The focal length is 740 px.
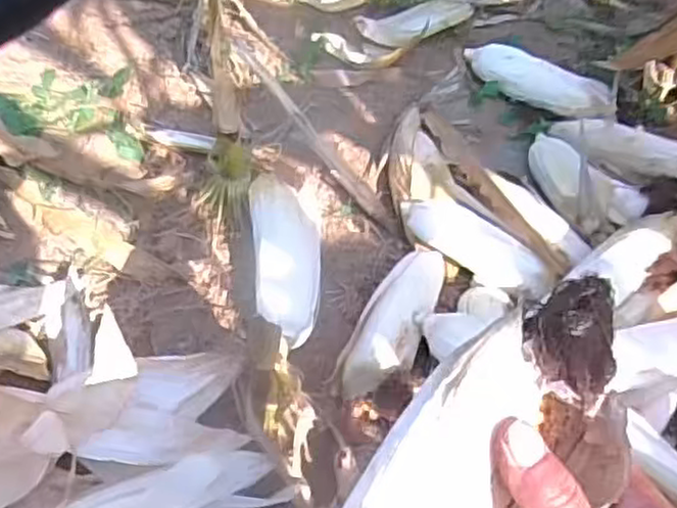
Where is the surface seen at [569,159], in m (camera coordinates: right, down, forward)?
(0.291, -0.119, 0.965)

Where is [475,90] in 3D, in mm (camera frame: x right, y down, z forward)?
(203, -243, 1124)

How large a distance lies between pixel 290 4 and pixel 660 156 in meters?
0.604

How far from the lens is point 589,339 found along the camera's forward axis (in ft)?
1.034

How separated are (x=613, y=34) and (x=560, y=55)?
10.9 cm

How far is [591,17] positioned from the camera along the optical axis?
1194 millimetres

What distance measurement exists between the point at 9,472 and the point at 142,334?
22.7 centimetres

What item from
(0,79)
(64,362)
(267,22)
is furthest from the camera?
(267,22)

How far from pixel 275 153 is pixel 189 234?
6.65 inches

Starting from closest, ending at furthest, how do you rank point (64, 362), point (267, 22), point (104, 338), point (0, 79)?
point (104, 338), point (64, 362), point (0, 79), point (267, 22)

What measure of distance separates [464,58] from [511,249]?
14.33 inches

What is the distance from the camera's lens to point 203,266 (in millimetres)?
907

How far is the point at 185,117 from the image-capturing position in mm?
1053

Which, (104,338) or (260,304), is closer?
(104,338)

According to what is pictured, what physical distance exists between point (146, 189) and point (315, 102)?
0.309 metres

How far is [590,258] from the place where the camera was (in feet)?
2.827

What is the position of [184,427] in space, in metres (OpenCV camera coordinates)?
(-0.152, 0.171, 0.723)

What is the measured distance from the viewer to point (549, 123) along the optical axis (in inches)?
42.02

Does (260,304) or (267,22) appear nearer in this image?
(260,304)

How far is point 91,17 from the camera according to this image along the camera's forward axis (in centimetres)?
109.3

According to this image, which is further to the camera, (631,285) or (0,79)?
(0,79)

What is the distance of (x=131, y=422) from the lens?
0.706m

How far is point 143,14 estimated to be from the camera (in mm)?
1133
